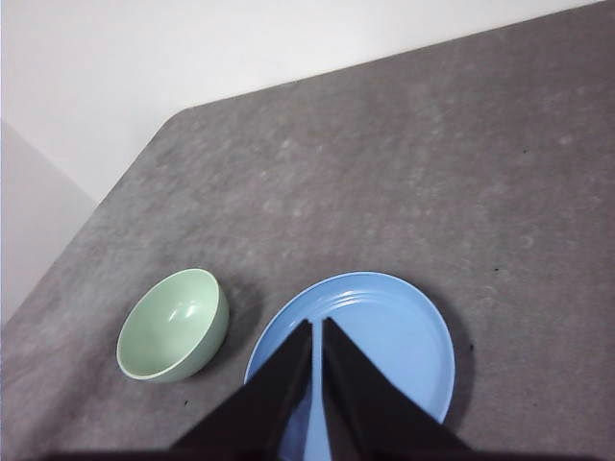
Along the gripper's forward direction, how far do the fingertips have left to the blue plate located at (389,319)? Approx. 25.0 centimeters
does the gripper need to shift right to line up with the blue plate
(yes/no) Yes
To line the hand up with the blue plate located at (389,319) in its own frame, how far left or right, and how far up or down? Right: 7.1 centimeters; down: 15.8 centimeters
